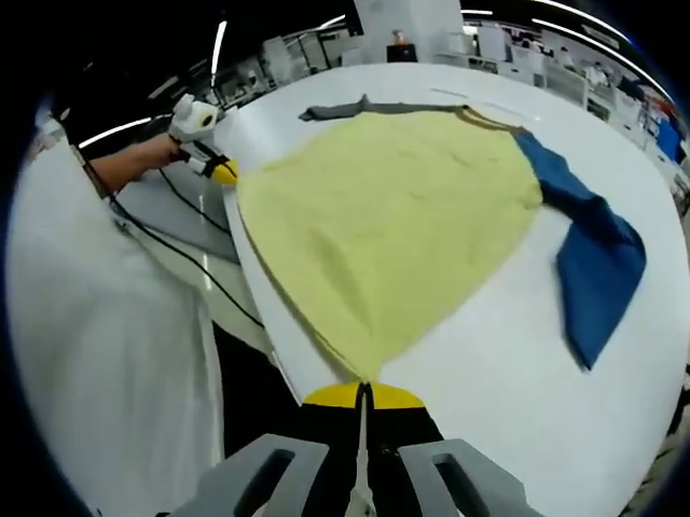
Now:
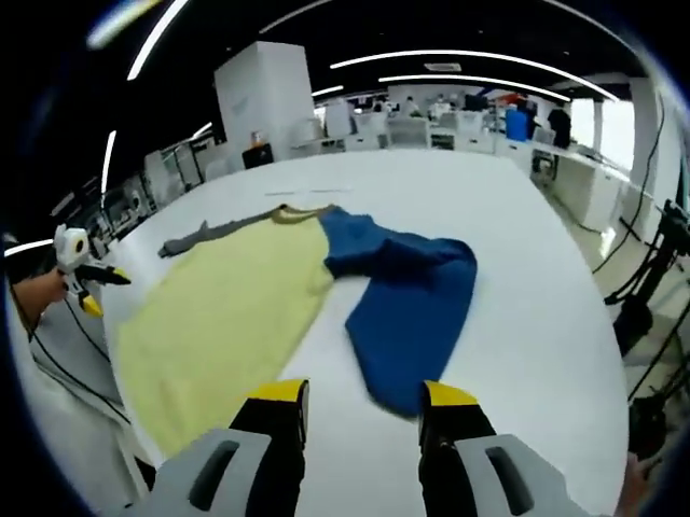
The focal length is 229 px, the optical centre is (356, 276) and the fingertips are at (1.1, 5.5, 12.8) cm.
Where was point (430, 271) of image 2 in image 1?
[616, 244]
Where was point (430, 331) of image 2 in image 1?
[611, 298]
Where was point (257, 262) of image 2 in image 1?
[451, 150]
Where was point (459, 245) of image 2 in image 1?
[633, 233]
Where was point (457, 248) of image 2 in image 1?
[632, 235]
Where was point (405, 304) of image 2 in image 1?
[598, 262]
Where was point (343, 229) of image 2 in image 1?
[541, 158]
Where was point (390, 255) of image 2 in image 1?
[599, 213]
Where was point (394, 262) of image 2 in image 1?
[599, 220]
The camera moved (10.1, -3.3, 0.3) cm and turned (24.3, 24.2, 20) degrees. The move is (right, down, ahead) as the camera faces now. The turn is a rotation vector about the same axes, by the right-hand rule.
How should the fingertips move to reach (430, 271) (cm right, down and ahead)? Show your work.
In image 1: (616, 244)
Lens distortion: too large to triangulate
Depth by eye: about 21.7 cm
Right of the camera: about 7.3 cm
Down from the camera: about -0.5 cm
Offset = (right, down, depth) - fingertips = (7.3, -0.5, 21.7) - (1.1, 5.5, 12.8) = (6.2, -6.0, 8.9) cm
Would the fingertips close on that exact spot? no
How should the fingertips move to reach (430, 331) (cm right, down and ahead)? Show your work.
In image 1: (611, 298)
Lens distortion: too large to triangulate
Depth by eye: about 17.2 cm
Right of the camera: about 5.9 cm
Down from the camera: about 4.3 cm
Offset = (right, down, depth) - fingertips = (5.9, 4.3, 17.2) - (1.1, 5.5, 12.8) = (4.8, -1.2, 4.4) cm
Would the fingertips close on that exact spot? no
